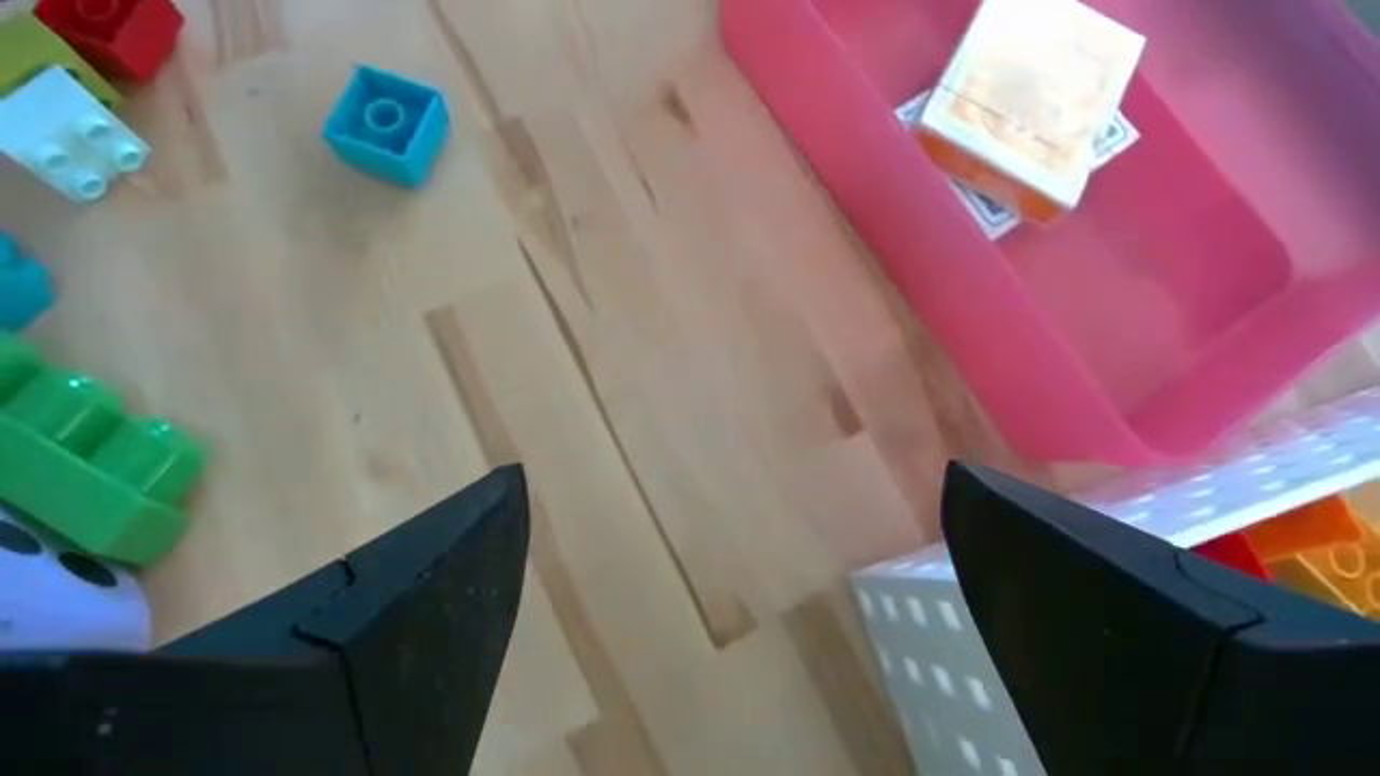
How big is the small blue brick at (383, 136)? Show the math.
Actual size ≈ 3.6 cm
Opposite edges: (367, 170), (411, 82)
Size in pixels = √((411 - 367)² + (170 - 82)²) = 98 px
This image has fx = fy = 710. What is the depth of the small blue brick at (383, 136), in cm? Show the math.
Depth = focal length × actual size / size in pixels = 710 × 3.6 / 98 = 26.1 cm
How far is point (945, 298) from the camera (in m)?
0.255
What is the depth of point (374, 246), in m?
0.263
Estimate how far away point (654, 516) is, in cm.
25.0
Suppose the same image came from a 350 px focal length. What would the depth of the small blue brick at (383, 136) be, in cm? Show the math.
Depth = focal length × actual size / size in pixels = 350 × 3.6 / 98 = 12.9 cm
